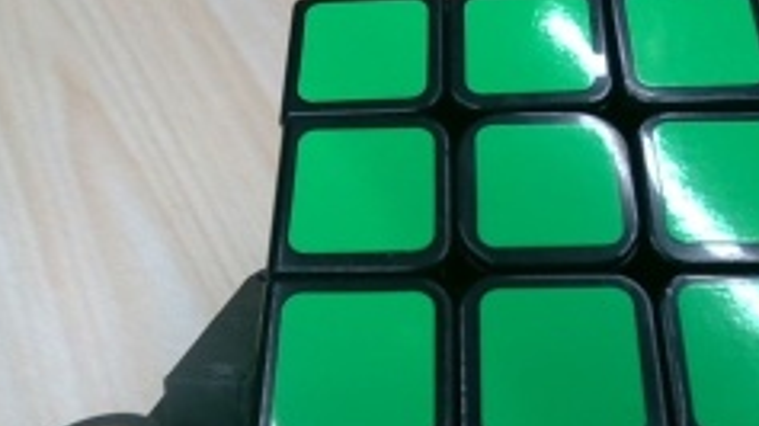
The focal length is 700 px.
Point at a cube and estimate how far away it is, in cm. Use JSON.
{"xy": [549, 193], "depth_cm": 6.3}
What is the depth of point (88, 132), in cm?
16.1
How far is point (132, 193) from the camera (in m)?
0.154
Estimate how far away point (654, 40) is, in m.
0.069
